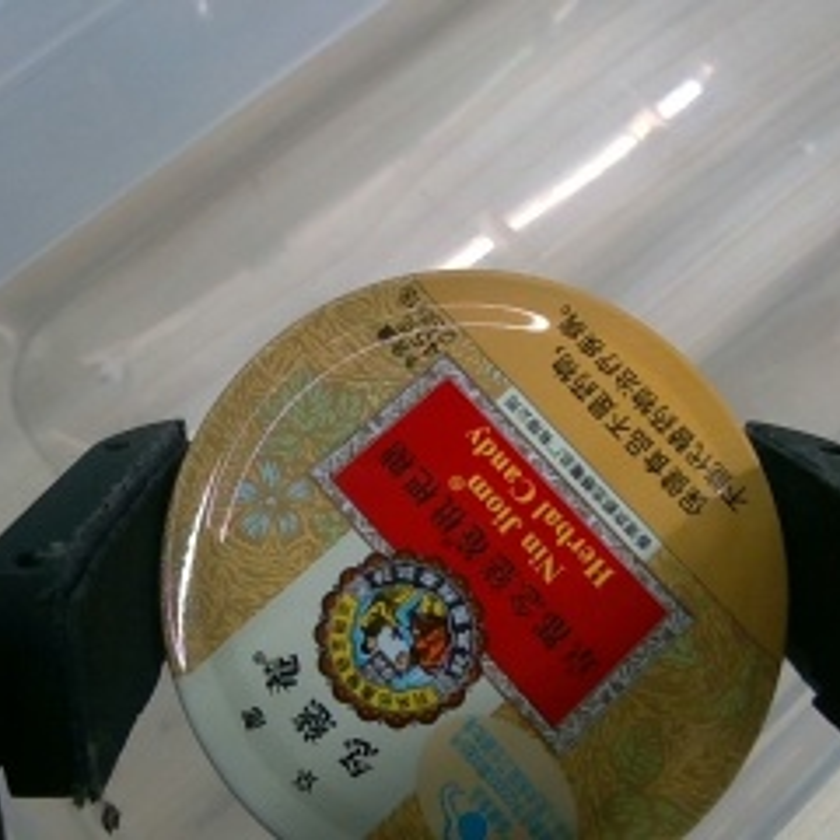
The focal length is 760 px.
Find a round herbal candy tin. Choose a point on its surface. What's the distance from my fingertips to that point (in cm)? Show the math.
Where the fingertips would meet: pixel (464, 463), depth ≈ 11.2 cm
Round herbal candy tin: pixel (474, 575), depth ≈ 7.9 cm
Ahead = object depth - fingertip depth = 7.9 - 11.2 = -3.3 cm
Right of the fingertips ≈ -0.2 cm
Down from the fingertips ≈ 1.0 cm
Distance = √(ahead² + right² + down²) = √((-3.3)² + (-0.2)² + 1.0²) = 3.5 cm
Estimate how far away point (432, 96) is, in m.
0.24
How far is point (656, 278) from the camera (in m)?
0.22
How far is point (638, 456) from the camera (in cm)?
8.1
